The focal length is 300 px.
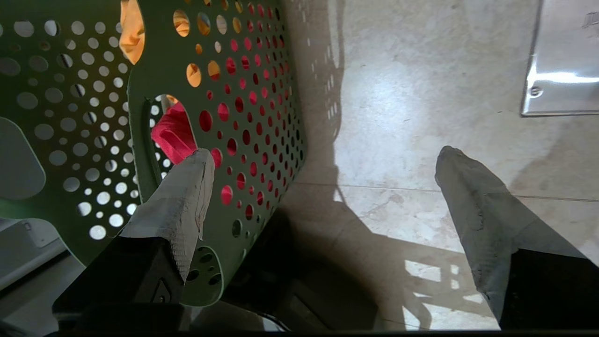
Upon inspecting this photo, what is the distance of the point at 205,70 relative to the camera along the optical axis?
0.903 feet

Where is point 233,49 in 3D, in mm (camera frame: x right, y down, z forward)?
(-71, -128, 324)

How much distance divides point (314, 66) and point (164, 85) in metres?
0.325

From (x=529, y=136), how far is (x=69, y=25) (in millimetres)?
659

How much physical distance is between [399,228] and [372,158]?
0.493ft

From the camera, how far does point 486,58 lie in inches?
16.03

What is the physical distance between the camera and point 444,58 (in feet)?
1.401

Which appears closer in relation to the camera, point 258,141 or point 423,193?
point 258,141

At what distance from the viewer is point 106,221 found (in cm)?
46.4

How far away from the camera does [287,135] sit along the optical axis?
457 mm

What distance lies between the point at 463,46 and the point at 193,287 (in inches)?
18.90

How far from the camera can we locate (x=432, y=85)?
44.9 cm

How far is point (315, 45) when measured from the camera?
0.491 m

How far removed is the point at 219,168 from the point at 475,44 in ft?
1.235

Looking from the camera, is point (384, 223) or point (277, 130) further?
point (384, 223)

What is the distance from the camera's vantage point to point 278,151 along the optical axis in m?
0.423

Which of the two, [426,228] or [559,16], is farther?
[426,228]

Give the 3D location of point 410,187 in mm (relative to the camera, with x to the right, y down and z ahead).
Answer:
(196, 32, 530)

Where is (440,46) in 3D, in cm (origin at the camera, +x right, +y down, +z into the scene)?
(19.9, -17.3, 42.3)

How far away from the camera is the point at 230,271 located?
319 mm

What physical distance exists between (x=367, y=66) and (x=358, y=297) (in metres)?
0.447
